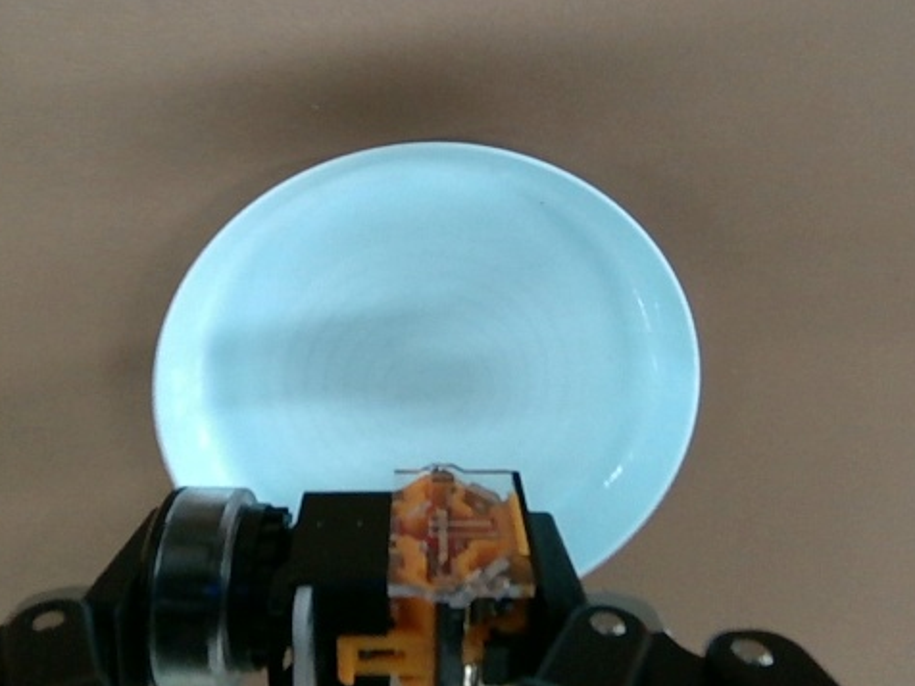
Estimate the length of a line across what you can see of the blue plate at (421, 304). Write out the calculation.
Actual span ~ 17.9 cm
Edge pixels: (184, 281), (696, 395)
Span in the image = sqrt((696 - 184)**2 + (395 - 281)**2) = 525 px
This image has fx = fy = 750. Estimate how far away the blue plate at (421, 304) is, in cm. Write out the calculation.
Distance from the camera = focal length * actual span / span in the image = 750 * 17.9 / 525 = 25.6 cm
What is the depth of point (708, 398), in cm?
28.3
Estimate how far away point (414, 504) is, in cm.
13.5
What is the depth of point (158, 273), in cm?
25.7
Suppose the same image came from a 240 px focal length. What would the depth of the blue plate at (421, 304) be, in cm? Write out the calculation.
Distance from the camera = focal length * actual span / span in the image = 240 * 17.9 / 525 = 8.2 cm
